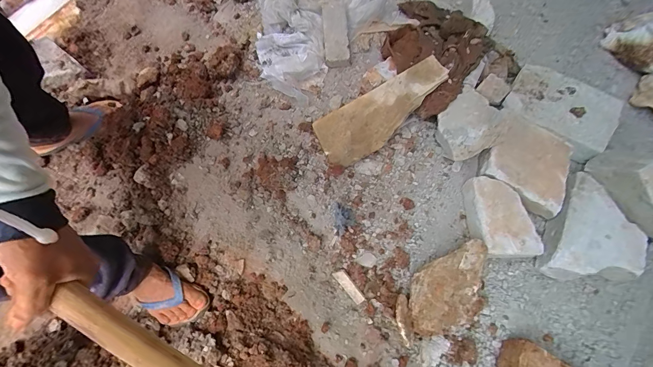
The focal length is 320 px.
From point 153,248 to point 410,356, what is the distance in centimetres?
65.7

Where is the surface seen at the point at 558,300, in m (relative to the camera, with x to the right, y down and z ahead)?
(0.558, 0.282, 0.766)

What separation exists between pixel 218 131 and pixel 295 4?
45.9 centimetres

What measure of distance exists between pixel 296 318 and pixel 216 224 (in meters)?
0.313

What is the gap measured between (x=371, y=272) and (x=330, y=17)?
780 mm

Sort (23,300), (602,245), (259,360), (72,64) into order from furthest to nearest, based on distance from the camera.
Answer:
(72,64) > (602,245) > (259,360) > (23,300)

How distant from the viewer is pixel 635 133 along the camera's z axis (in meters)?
0.934

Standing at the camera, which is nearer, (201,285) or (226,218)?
(201,285)

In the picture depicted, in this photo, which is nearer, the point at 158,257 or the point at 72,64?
the point at 158,257

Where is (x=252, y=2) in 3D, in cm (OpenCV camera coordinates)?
(-24.6, -59.9, 105.1)

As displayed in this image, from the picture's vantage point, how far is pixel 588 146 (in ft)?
2.710

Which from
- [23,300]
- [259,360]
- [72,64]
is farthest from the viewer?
[72,64]

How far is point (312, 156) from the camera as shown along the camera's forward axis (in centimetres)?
89.0

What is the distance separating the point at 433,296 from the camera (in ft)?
2.257

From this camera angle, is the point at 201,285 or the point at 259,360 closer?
the point at 259,360

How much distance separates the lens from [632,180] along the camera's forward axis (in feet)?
2.281

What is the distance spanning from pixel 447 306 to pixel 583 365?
1.173 ft

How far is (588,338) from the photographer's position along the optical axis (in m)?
0.739

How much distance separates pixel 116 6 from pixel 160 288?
1.012 metres

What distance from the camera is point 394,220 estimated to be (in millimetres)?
833

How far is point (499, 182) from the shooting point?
2.575 feet

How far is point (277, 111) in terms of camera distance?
3.130ft

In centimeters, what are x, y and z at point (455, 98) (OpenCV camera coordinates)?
(34.2, -22.6, 84.3)
